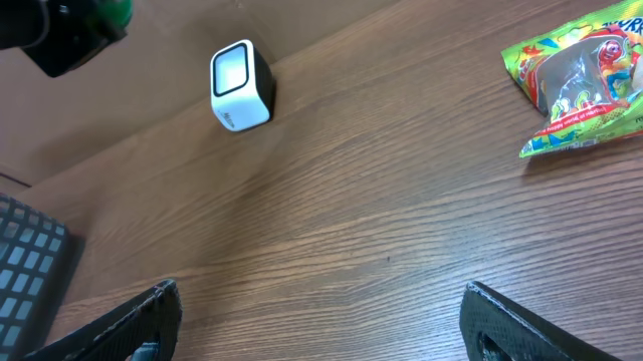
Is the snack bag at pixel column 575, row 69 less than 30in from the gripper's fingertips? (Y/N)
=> Y
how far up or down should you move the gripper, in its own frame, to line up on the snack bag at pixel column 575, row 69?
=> 1.7in up
